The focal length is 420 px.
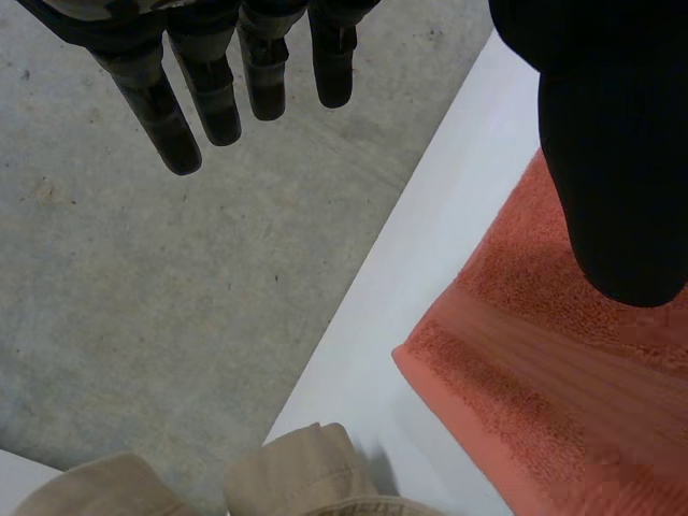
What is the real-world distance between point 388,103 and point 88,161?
0.41 m

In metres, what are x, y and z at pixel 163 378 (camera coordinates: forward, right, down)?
(0.580, -0.250, 0.162)

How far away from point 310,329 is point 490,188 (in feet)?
1.15

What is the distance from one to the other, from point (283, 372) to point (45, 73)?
1.614 ft

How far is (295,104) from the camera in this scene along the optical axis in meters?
0.58

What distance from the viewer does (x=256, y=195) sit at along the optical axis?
22.92 inches

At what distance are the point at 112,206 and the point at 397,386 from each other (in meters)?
0.44

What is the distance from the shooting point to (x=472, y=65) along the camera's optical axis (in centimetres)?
62.9

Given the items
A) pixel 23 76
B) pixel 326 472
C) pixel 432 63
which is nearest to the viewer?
pixel 326 472

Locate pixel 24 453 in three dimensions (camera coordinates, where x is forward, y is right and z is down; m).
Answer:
(0.552, -0.423, 0.253)

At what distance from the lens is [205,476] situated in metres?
0.60

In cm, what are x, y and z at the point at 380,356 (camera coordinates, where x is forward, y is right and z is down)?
(38.8, 3.2, 8.7)

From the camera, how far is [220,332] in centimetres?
59.0

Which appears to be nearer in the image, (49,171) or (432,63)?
(49,171)

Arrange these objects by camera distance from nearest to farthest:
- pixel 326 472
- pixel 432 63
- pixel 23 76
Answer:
pixel 326 472
pixel 23 76
pixel 432 63

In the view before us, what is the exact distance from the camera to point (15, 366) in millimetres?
540

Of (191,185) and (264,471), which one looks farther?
(191,185)

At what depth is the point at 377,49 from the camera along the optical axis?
0.60 metres

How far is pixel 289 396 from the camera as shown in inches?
24.33

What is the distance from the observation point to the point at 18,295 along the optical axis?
1.748ft

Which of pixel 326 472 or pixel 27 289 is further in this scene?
pixel 27 289

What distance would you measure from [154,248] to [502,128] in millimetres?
449

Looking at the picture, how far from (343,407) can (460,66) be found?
515 mm
